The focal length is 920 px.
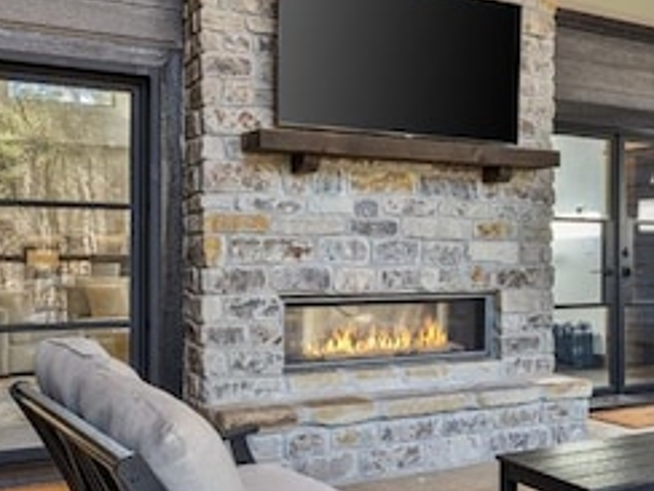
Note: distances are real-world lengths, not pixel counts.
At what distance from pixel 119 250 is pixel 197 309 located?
63cm

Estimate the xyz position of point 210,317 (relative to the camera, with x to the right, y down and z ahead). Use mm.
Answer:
(-539, 358, 4763)

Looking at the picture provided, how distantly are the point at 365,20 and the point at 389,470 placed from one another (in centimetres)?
236

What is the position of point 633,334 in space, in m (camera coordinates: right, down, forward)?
(2.30, 0.67, 6.65)

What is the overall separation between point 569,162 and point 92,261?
3235 mm

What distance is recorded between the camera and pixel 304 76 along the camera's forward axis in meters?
4.85

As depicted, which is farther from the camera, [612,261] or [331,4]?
[612,261]

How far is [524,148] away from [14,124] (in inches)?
103

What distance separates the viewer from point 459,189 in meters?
5.28

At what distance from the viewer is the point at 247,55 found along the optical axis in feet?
16.0

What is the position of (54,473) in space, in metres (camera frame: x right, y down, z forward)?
(-1.30, 1.14, 5.00)

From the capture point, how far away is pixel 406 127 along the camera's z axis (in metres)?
5.00

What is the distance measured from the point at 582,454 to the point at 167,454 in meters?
1.81

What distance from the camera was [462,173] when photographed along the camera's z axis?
5.29 metres

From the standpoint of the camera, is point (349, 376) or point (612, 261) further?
point (612, 261)

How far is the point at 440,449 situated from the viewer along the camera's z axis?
4921 mm

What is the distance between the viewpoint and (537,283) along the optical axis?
5426mm

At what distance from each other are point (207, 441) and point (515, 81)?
3802 mm

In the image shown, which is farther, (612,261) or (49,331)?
(612,261)

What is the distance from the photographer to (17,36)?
4847 mm

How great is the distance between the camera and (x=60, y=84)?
16.7ft
